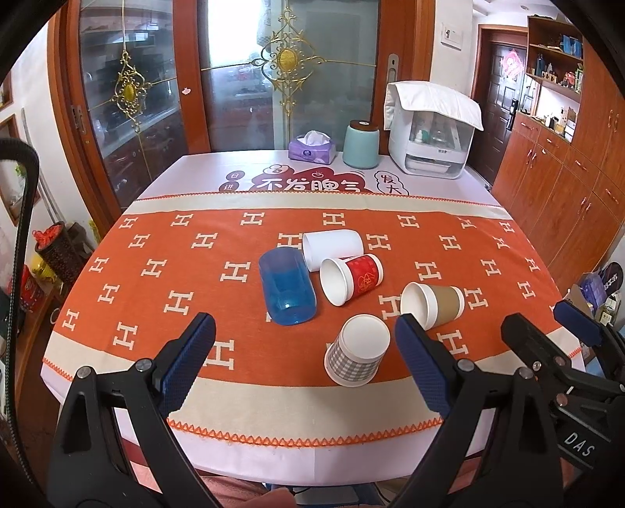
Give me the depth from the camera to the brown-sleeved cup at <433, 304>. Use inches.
11 inches
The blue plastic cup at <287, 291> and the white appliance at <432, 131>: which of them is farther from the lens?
the white appliance
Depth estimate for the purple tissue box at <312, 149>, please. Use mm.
711 millimeters
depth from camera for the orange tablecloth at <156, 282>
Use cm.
38 centimeters
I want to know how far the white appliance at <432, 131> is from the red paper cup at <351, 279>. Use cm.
60 centimeters
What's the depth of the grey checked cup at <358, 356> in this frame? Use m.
0.22 meters
